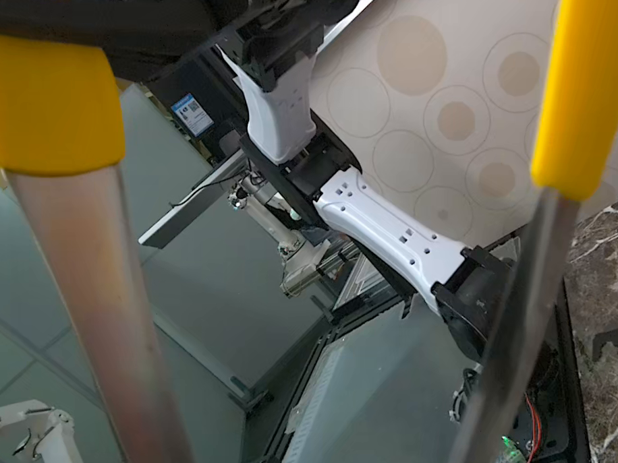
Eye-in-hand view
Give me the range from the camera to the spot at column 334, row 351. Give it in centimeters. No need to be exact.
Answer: 92 centimeters from the camera.
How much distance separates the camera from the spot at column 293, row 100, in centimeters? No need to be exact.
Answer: I'd estimate 44 centimeters.
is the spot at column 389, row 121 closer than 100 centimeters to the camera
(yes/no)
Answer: yes
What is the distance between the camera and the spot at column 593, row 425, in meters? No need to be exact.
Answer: Maybe 0.36 meters.
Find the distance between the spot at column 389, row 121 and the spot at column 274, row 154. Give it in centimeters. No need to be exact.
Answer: I get 26 centimeters.
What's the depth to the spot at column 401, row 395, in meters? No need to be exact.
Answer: Its depth is about 0.62 meters.
